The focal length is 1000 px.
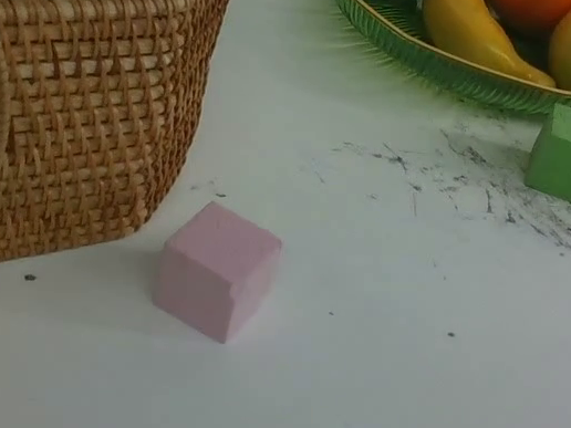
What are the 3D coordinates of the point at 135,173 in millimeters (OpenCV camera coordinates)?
(-60, -16, 397)

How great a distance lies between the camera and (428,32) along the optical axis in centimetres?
61.1

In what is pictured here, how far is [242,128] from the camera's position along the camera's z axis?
50.6cm

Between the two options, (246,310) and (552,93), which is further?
(552,93)

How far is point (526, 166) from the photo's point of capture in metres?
0.539

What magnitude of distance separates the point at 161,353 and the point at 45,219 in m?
0.070

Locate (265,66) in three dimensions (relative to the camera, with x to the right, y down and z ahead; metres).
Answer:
(-0.011, -0.082, 0.556)

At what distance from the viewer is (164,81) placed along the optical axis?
37.1 cm

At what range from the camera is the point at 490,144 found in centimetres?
54.7

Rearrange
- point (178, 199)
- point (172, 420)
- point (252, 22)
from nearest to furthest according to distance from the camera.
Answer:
1. point (172, 420)
2. point (178, 199)
3. point (252, 22)

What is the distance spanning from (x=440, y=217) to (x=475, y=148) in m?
0.071

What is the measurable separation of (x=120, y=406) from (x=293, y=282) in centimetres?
10.1

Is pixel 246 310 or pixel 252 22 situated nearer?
pixel 246 310

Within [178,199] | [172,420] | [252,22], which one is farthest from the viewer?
[252,22]

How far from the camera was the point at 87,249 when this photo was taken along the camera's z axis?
0.411m

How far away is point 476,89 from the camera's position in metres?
0.549

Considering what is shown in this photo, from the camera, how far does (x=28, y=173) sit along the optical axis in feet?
1.204

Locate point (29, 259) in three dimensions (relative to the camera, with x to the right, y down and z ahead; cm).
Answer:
(-10.3, 1.8, 39.8)

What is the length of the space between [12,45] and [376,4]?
0.344m

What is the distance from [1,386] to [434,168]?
0.258 metres

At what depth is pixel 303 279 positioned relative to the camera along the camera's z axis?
428mm

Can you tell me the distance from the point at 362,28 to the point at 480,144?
9.8cm

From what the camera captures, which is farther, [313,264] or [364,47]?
[364,47]
